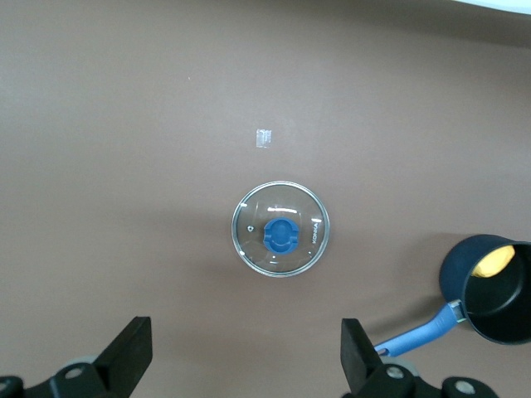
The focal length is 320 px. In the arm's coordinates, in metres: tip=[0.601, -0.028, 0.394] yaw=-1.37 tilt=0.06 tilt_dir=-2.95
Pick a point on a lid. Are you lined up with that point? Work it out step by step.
Lid: pixel (280, 224)
Spot straight below the gripper: (262, 204)
Offset right in the picture ≈ 0.030 m
Offset up in the picture ≈ -0.029 m
Picture right, in the arm's axes = (cos(yaw), sin(yaw)) = (cos(-1.37), sin(-1.37)) = (0.199, -0.980)
Picture up, in the arm's axes = (-sin(yaw), cos(yaw)) = (0.980, 0.199)
Move = offset right × picture right + offset up × picture up = 0.030 × (0.199, -0.980) + (-0.029) × (0.980, 0.199) = (-0.022, -0.035) m
New position = tip + move = (0.601, -0.028) + (-0.022, -0.035) = (0.579, -0.063) m
Distance to move = √((-0.022)² + (-0.035)²) = 0.041 m
Lined up (within 0.02 m)? 0.041 ≥ 0.02, so no
